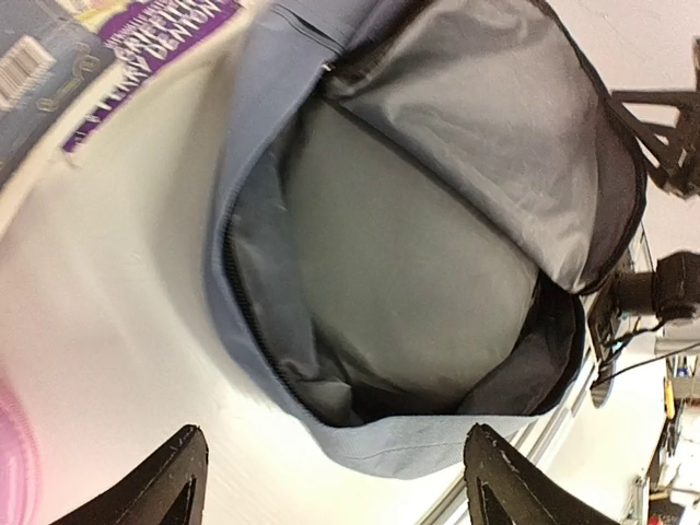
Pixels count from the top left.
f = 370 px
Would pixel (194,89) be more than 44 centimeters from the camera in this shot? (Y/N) N
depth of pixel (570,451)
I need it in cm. Looks like 35.1 centimeters.
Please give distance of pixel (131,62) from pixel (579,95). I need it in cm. I'd say 31.4 centimeters.
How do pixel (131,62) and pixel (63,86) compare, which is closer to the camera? It looks like pixel (63,86) is nearer.
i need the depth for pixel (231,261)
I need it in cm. The depth is 13.0 centimeters.
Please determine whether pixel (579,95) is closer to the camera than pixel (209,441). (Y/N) N
